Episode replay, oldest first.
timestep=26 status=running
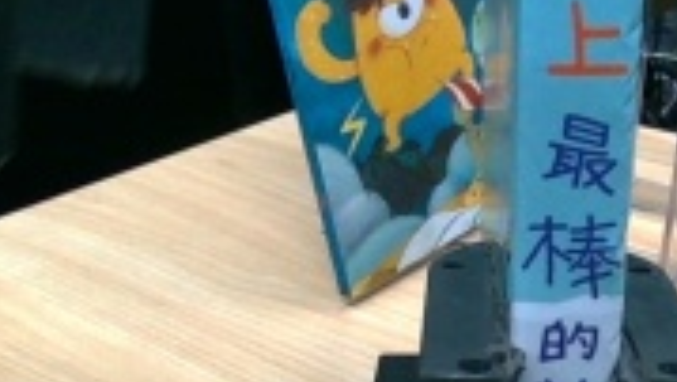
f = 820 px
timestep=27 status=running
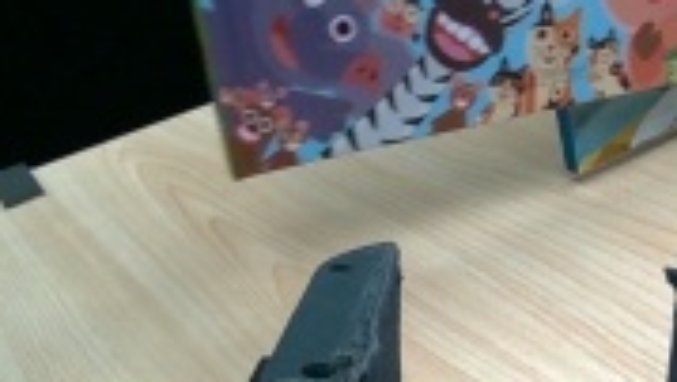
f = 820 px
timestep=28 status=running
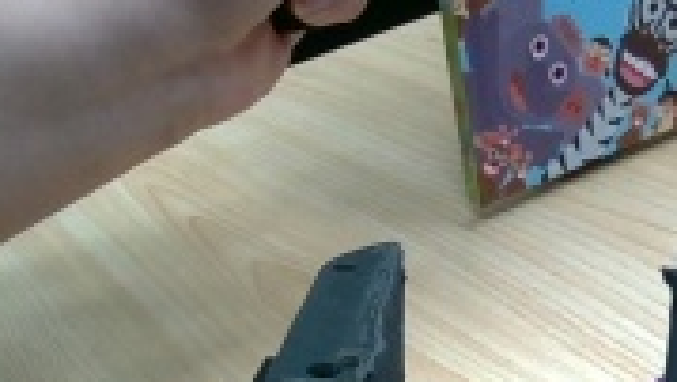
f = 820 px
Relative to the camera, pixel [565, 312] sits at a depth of 29 cm.
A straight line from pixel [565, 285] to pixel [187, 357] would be 14 cm long.
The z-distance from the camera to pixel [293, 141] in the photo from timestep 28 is 46 cm.
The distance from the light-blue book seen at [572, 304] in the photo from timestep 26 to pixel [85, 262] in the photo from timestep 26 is 44 cm.
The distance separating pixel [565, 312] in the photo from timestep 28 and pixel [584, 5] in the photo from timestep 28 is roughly 13 cm.
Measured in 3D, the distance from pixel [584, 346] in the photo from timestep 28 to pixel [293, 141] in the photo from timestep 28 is 23 cm.
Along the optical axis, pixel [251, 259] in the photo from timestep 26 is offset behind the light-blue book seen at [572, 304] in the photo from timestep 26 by 40 cm.
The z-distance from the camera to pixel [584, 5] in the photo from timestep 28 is 34 cm.
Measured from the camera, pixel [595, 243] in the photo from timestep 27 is 32 cm away.
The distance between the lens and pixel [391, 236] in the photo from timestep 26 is 42 cm.
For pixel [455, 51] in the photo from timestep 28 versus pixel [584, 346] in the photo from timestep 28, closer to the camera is pixel [584, 346] in the photo from timestep 28.
